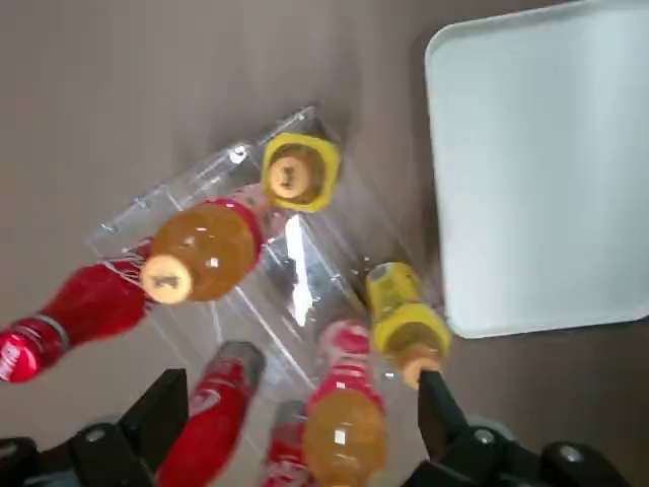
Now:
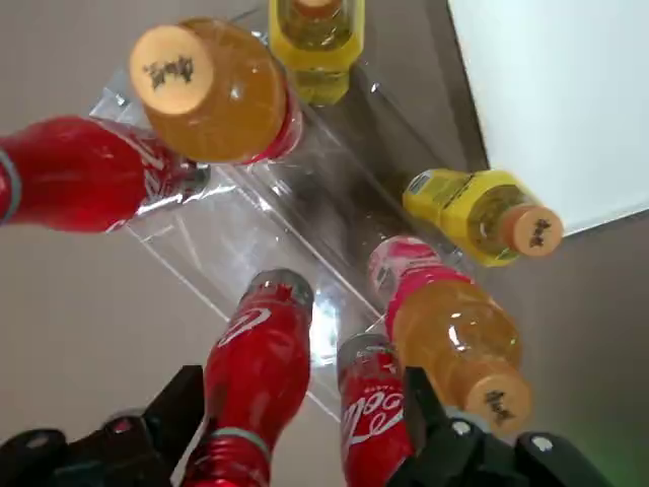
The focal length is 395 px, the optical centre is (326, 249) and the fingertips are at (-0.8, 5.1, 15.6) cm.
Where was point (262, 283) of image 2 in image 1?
[223, 359]
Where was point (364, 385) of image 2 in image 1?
[281, 450]
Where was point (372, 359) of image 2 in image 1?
[292, 429]
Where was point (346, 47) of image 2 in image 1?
[316, 202]
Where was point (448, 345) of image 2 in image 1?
[333, 449]
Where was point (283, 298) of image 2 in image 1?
[234, 379]
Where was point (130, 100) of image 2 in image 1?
[151, 204]
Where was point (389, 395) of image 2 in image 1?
[295, 465]
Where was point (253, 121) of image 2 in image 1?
[226, 276]
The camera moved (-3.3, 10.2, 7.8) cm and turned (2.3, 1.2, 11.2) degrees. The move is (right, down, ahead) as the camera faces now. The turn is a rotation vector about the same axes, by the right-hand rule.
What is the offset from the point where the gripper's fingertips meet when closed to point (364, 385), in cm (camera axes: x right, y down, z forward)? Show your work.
In image 1: (281, 450)
Lens distortion: small
Without the rotation = (281, 450) rotated by (-2.3, -1.2, -11.2) degrees = (314, 477)
Shift in y = 477 - 385 = 92 px
Pixels from centre = 477 - 249 = 228 px
Depth = (focal length · move down - pixels from centre · move ahead) / shift = (395 · 10.2 - 228 · 7.8) / 92 = (4029 - 1778.4) / 92 = 2250.6 / 92 = 24.5 cm
Right of the camera = (x - centre x) · depth / focal length = (364 - 326) · 24.5 / 395 = 2.4 cm
Down from the camera = (y - centre y) · depth / focal length = (385 - 249) · 24.5 / 395 = 8.4 cm
From the fingertips = (right, down, depth) - fingertips = (2.4, 8.4, 24.5) - (-0.8, 5.1, 15.6) = (3.2, 3.3, 8.9) cm
Would closing now pinch that exact spot? no
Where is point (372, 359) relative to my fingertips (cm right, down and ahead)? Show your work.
In image 1: (292, 429)
Lens distortion: small
Without the rotation = (292, 429) rotated by (-2.3, -1.2, -11.2) degrees = (321, 453)
Shift in y = 453 - 359 = 94 px
Pixels from centre = 453 - 249 = 204 px
Depth = (focal length · move down - pixels from centre · move ahead) / shift = (395 · 10.2 - 204 · 7.8) / 94 = (4029 - 1591.2) / 94 = 2437.8 / 94 = 25.9 cm
Right of the camera = (x - centre x) · depth / focal length = (372 - 326) · 25.9 / 395 = 3.0 cm
Down from the camera = (y - centre y) · depth / focal length = (359 - 249) · 25.9 / 395 = 7.2 cm
From the fingertips = (right, down, depth) - fingertips = (3.0, 7.2, 25.9) - (-0.8, 5.1, 15.6) = (3.8, 2.1, 10.3) cm
Would closing now pinch that exact spot? no
